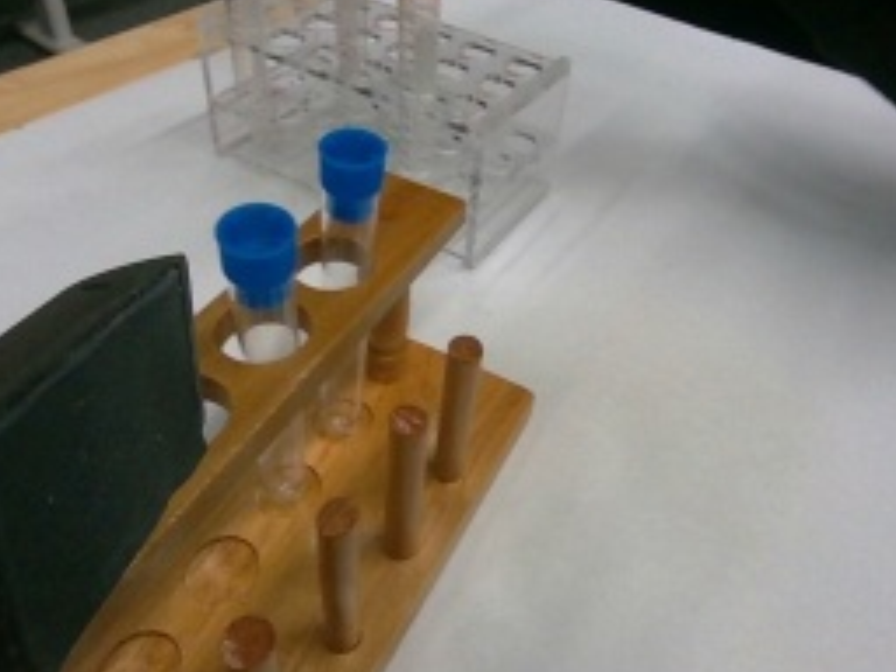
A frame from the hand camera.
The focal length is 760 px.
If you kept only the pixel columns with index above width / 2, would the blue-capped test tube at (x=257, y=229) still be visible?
no
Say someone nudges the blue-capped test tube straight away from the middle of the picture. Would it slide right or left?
left
